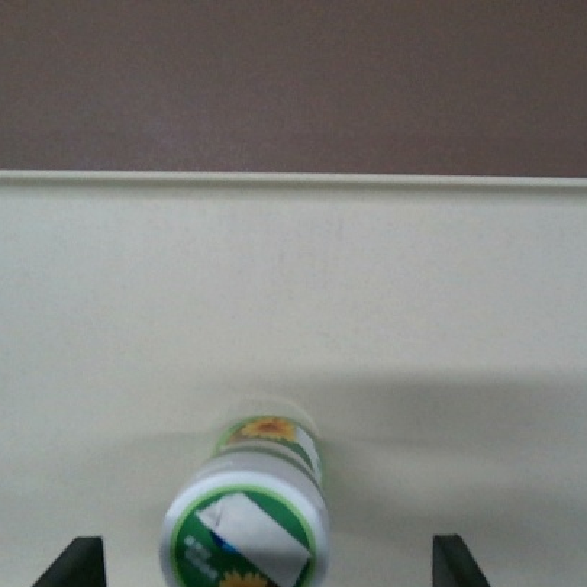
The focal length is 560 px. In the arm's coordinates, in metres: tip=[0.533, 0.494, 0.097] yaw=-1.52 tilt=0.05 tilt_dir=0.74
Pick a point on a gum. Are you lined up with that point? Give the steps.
Gum: pixel (245, 538)
Going straight down, the gripper lands at: (276, 517)
Error right in the image ≈ -0.010 m
Error up in the image ≈ -0.006 m
Image right, in the arm's axes = (cos(yaw), sin(yaw)) = (cos(-1.52), sin(-1.52)) = (0.051, -0.999)
Image up, in the arm's axes = (-sin(yaw), cos(yaw)) = (0.999, 0.051)
Move = error right × image right + error up × image up = -0.010 × (0.051, -0.999) + (-0.006) × (0.999, 0.051) = (-0.007, 0.010) m
New position = tip + move = (0.533, 0.494) + (-0.007, 0.010) = (0.526, 0.504) m
Length of the move = √((-0.007)² + 0.010²) = 0.012 m
Lined up (within 0.02 m)? 0.012 < 0.02, so yes
